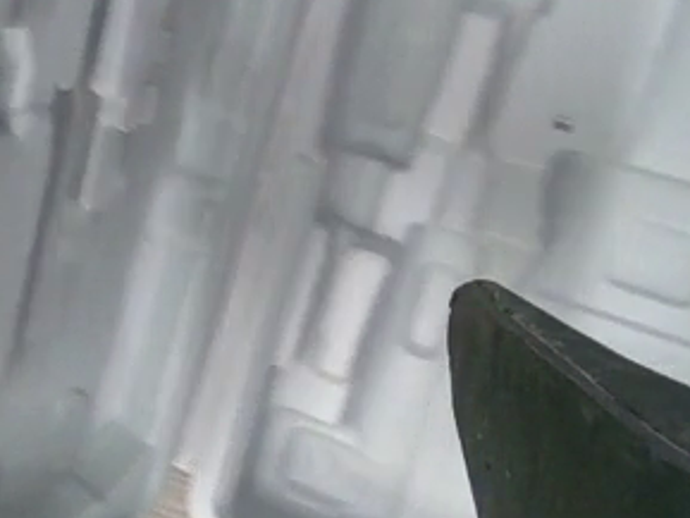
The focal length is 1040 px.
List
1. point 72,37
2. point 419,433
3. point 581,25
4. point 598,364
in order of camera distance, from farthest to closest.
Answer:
point 419,433, point 581,25, point 72,37, point 598,364

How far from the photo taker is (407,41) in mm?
247

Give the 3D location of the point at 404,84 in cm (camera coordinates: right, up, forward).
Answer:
(1.3, 4.2, 24.8)

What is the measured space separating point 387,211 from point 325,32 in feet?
0.149

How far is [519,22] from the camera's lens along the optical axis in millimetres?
242

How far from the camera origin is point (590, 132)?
243mm

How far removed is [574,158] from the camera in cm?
24.5

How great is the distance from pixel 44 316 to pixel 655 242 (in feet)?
0.450

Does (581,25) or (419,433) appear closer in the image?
(581,25)

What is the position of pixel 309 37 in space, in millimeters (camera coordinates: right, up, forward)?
(-9, 53, 246)

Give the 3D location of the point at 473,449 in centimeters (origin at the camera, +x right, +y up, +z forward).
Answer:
(1.6, -2.5, 14.2)

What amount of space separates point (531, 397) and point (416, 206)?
0.444 feet

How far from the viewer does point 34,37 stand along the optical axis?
0.553 feet

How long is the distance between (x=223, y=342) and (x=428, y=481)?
0.198 feet

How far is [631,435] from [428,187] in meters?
0.159

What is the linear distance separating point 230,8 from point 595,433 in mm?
145

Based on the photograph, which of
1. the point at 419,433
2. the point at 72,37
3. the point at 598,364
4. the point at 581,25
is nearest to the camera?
the point at 598,364

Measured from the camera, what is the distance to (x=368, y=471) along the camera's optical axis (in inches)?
10.45

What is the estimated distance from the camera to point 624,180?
0.244 m

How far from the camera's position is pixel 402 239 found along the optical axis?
9.96 inches

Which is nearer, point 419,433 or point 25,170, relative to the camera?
point 25,170

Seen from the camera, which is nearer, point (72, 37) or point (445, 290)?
point (72, 37)

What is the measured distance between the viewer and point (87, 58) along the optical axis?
0.607 feet
